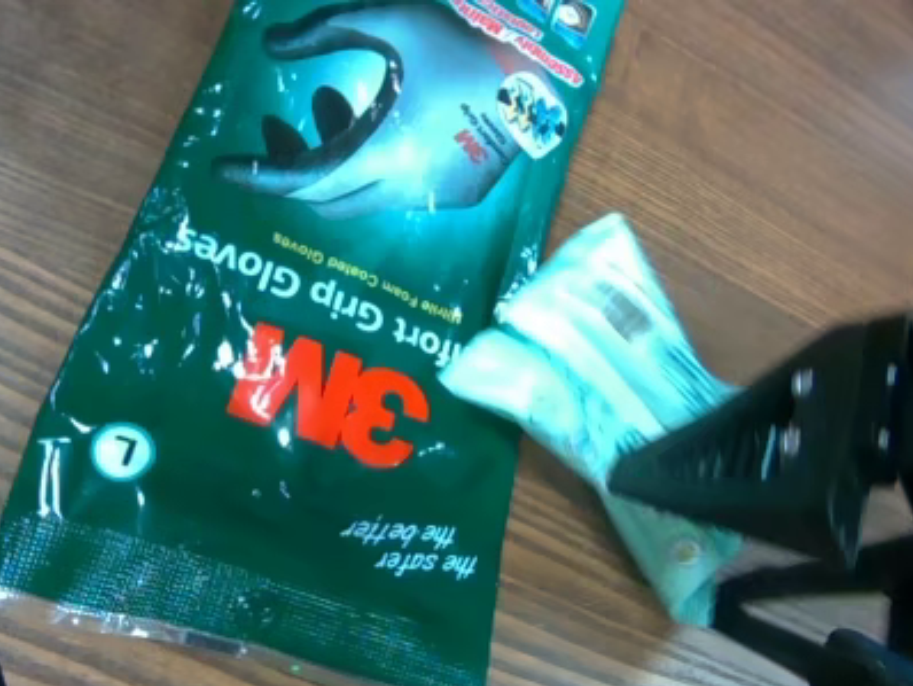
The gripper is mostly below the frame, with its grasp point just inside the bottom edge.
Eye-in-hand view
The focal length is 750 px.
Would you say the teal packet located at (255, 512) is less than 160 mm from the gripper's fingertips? yes
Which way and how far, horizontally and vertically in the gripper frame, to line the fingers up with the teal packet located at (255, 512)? 46 mm left; 44 mm down
